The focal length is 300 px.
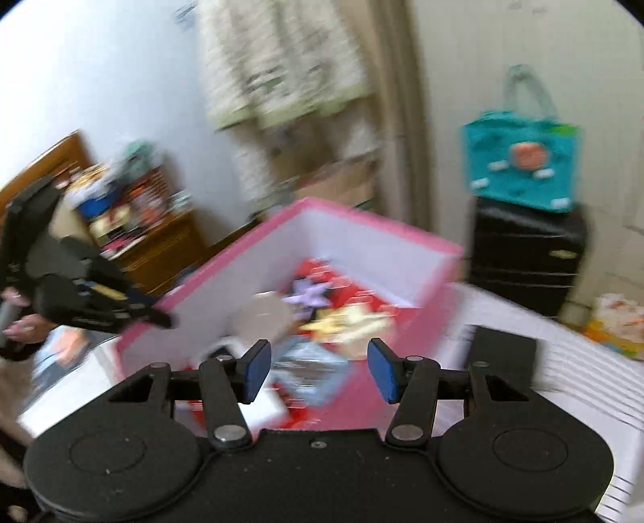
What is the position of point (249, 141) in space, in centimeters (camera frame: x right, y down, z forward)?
(-23.0, -47.8, 92.9)

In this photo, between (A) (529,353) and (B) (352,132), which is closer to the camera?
(A) (529,353)

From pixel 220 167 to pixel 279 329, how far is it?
140.8 cm

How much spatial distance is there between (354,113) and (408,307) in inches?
39.69

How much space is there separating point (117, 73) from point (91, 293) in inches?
54.67

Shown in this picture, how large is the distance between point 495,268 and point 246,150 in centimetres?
88.1

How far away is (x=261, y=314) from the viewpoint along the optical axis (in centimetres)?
35.3

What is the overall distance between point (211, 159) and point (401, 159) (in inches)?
37.80

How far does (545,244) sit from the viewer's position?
589mm

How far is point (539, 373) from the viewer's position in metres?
0.243

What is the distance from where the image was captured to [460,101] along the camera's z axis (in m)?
0.707

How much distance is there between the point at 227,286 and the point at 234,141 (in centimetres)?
78.0

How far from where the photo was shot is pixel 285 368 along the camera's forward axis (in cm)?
30.1

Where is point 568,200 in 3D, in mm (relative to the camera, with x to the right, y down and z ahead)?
(613, -195, 517)

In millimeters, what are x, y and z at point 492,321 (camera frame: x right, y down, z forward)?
(206, 48, 306)

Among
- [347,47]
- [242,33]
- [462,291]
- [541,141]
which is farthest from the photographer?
[347,47]

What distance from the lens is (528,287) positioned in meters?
0.693

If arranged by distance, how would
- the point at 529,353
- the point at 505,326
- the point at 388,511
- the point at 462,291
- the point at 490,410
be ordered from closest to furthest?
the point at 388,511 < the point at 490,410 < the point at 529,353 < the point at 505,326 < the point at 462,291

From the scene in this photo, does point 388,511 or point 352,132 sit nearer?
point 388,511

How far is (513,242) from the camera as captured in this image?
65.8cm

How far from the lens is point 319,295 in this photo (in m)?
0.363

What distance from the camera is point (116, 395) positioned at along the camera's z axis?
6.4cm

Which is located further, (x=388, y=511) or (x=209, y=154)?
(x=209, y=154)
